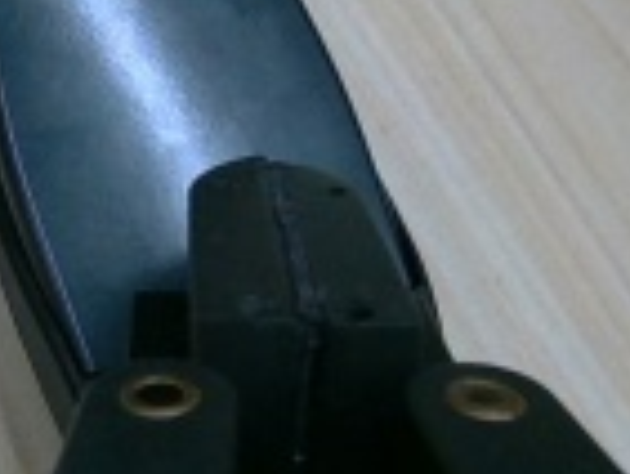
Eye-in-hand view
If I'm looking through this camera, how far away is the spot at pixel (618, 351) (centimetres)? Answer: 14.8cm
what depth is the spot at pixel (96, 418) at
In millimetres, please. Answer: 67mm
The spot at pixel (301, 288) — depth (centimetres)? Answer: 8.0cm
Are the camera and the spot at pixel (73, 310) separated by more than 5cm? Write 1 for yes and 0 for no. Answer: 1
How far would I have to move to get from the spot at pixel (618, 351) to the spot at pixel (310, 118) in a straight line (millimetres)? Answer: 58mm
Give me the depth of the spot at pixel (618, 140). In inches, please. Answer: 6.4in
